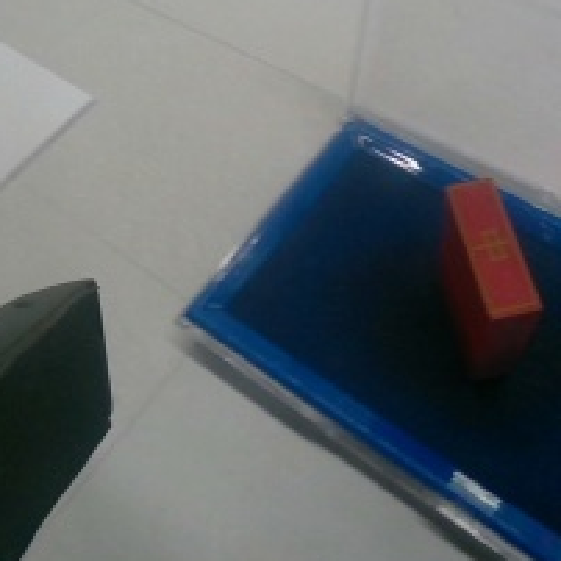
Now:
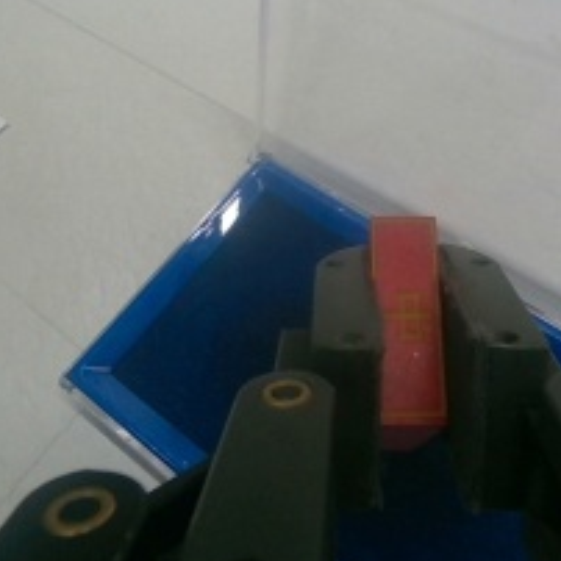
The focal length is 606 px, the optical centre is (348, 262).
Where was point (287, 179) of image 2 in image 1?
[372, 140]
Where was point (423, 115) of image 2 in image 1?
[491, 82]
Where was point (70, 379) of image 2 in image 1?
[189, 318]
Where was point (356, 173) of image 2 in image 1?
[433, 135]
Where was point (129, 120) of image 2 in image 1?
[211, 94]
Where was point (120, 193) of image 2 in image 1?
[209, 158]
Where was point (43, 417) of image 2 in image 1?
[153, 361]
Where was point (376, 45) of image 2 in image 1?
[441, 22]
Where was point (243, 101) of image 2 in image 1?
[319, 74]
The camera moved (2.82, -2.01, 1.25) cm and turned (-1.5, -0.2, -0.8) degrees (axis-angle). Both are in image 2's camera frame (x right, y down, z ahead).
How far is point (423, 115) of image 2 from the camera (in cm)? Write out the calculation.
Same point in image 1: (491, 82)
Lens distortion: small
Corrected for the turn = (491, 82) rotated by (1.5, 0.2, 0.8) degrees = (497, 66)
Disparity in x = 497 - 423 = 74 px
Pixels from centre = 497 - 348 = 149 px
Depth = (focal length · move right - pixels from centre · move ahead) / disparity = (606 · 2.82 - 149 · 1.25) / 74 = (1708.92 - 186.25) / 74 = 1522.67 / 74 = 20.6 cm
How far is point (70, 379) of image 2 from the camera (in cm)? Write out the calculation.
Same point in image 1: (189, 318)
Lens distortion: small
Corrected for the turn = (189, 318) rotated by (1.5, 0.2, 0.8) degrees = (191, 300)
Disparity in x = 191 - 70 = 121 px
Pixels from centre = 191 - 348 = -157 px
Depth = (focal length · move right - pixels from centre · move ahead) / disparity = (606 · 2.82 - (-157) · 1.25) / 121 = (1708.92 - (-196.25)) / 121 = 1905.17 / 121 = 15.7 cm
